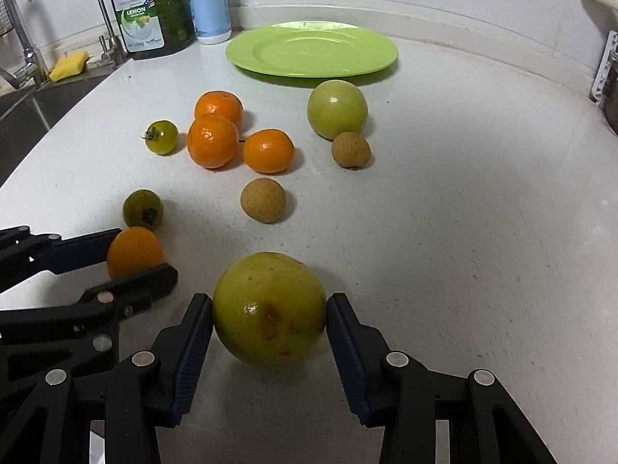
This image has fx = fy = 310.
### How far is the green apple-like fruit at pixel column 338, row 105 located from the large yellow-green fruit at pixel column 268, row 301?
Around 16.7 cm

### I'm curious how wide the small brown round fruit at pixel column 263, row 199 is.
Around 2.8 cm

### Tell me the width of the large yellow-green fruit at pixel column 268, row 301 in the real world.
Around 4.2 cm

### Find the distance between the small brown round fruit at pixel column 263, row 199 and the camera.
Around 18.2 cm

